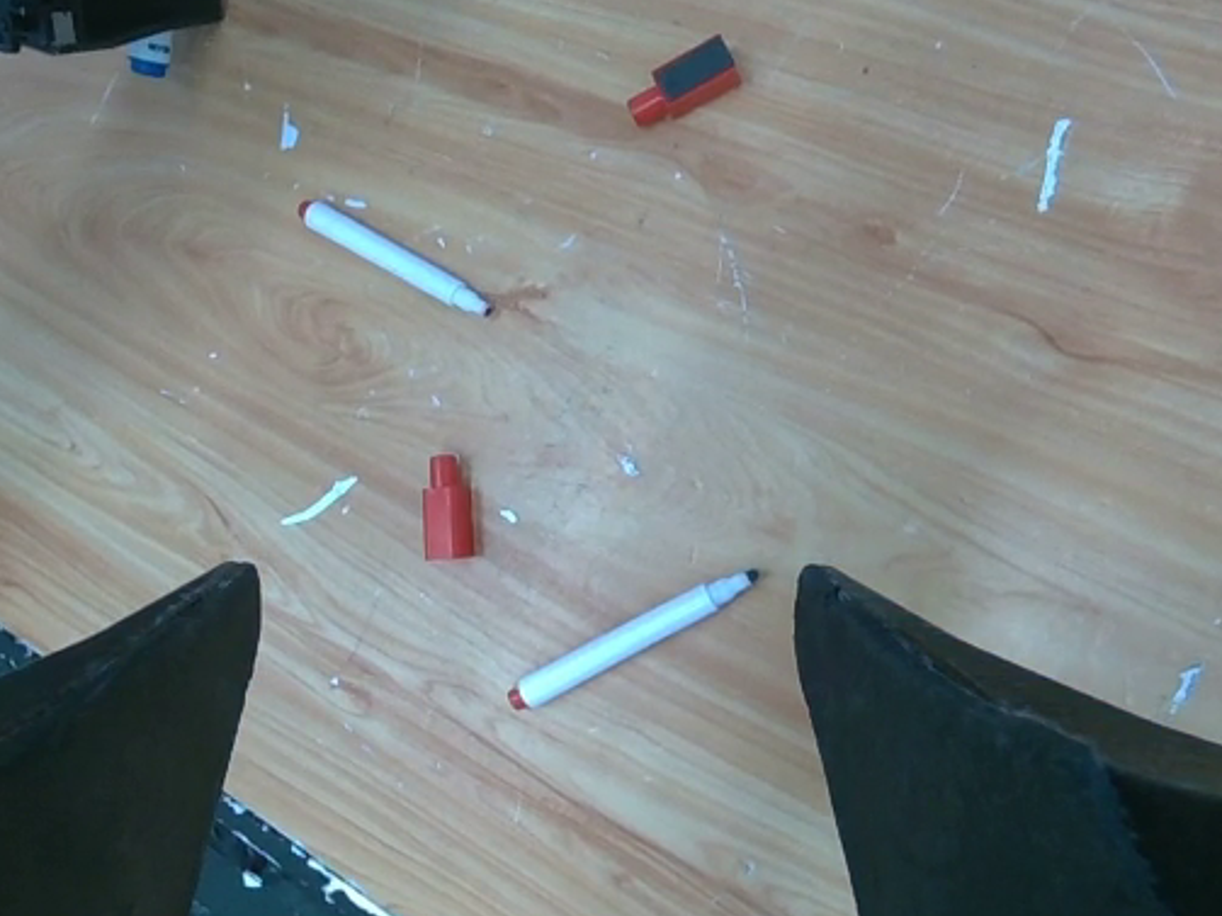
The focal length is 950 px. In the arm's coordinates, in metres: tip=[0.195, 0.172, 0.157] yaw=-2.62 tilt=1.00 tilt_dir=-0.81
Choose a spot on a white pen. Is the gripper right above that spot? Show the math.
White pen: pixel (693, 606)
Where the gripper would land: (676, 568)
Error right in the picture ≈ 0.007 m
Error up in the picture ≈ -0.011 m
Picture right, in the arm's axes = (cos(yaw), sin(yaw)) = (cos(-2.62), sin(-2.62)) = (-0.867, -0.498)
Picture up, in the arm's axes = (-sin(yaw), cos(yaw)) = (0.498, -0.867)
Move = error right * picture right + error up * picture up = 0.007 * (-0.867, -0.498) + (-0.011) * (0.498, -0.867) = (-0.012, 0.006) m
Goal = tip + move = (0.195, 0.172) + (-0.012, 0.006) = (0.183, 0.178) m
Distance to move = sqrt((-0.012)^2 + 0.006^2) = 0.013 m
Lined up (within 0.02 m)? 0.013 < 0.02, so yes
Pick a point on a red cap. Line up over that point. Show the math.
Red cap: pixel (445, 501)
Where the gripper would land: (676, 568)
Error right in the picture ≈ -0.072 m
Error up in the picture ≈ 0.022 m
Picture right, in the arm's axes = (cos(yaw), sin(yaw)) = (cos(-2.62), sin(-2.62)) = (-0.867, -0.498)
Picture up, in the arm's axes = (-sin(yaw), cos(yaw)) = (0.498, -0.867)
Move = error right * picture right + error up * picture up = -0.072 * (-0.867, -0.498) + 0.022 * (0.498, -0.867) = (0.073, 0.017) m
Goal = tip + move = (0.195, 0.172) + (0.073, 0.017) = (0.268, 0.189) m
Distance to move = sqrt(0.073^2 + 0.017^2) = 0.075 m
Already lined up (within 0.02 m)? 0.075 >= 0.02, so no
